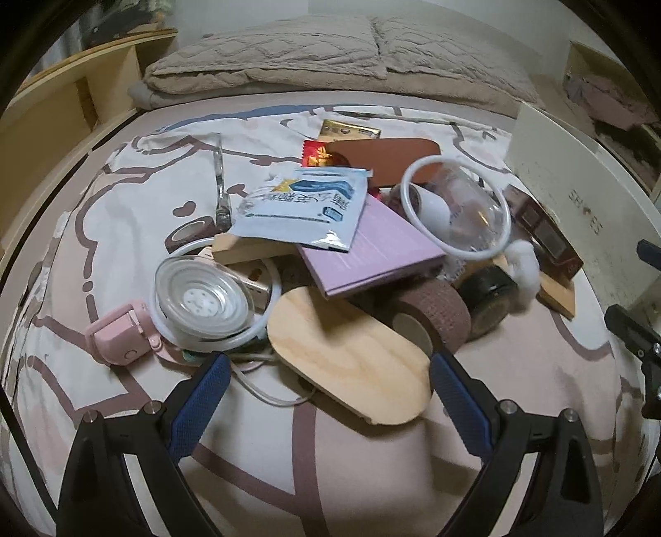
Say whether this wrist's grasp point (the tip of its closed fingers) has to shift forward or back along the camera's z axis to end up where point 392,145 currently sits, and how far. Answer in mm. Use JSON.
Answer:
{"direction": "forward", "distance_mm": 50}

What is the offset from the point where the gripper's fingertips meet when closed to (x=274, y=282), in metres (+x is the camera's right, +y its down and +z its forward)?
(-0.031, -0.035, 0.016)

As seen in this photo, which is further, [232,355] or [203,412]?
[232,355]

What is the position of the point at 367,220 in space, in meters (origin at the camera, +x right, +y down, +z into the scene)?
(0.022, -0.036, 0.139)

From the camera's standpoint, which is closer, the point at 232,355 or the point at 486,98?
the point at 232,355

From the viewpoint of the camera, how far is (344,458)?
10.6cm

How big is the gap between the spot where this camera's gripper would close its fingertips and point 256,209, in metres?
0.089

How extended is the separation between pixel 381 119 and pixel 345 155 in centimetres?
20.6

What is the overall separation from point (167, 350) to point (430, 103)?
0.747 metres

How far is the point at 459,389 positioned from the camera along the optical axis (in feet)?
0.258

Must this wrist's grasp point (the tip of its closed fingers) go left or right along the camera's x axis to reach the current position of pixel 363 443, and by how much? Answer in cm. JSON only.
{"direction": "right", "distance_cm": 1.8}

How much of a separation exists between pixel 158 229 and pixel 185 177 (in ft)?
0.308

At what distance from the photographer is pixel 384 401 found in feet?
0.341

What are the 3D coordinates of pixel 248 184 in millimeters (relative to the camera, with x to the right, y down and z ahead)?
(-82, -101, 238)

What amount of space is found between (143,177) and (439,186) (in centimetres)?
33.2

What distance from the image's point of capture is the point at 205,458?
0.100m

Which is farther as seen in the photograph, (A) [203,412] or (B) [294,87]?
(B) [294,87]

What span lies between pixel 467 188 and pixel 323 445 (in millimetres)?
176

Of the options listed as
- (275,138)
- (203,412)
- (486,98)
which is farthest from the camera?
(486,98)

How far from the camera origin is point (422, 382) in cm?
10.8

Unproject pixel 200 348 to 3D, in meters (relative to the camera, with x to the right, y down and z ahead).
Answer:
(-0.062, 0.031, 0.110)

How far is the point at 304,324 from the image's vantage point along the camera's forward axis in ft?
0.402

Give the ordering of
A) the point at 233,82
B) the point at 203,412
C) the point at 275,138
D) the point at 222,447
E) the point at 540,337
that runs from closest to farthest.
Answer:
the point at 203,412
the point at 222,447
the point at 540,337
the point at 275,138
the point at 233,82

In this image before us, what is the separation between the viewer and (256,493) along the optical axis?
9.2 centimetres

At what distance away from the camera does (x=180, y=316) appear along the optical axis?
4.16 inches

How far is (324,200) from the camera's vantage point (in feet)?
0.446

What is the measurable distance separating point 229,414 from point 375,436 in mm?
79
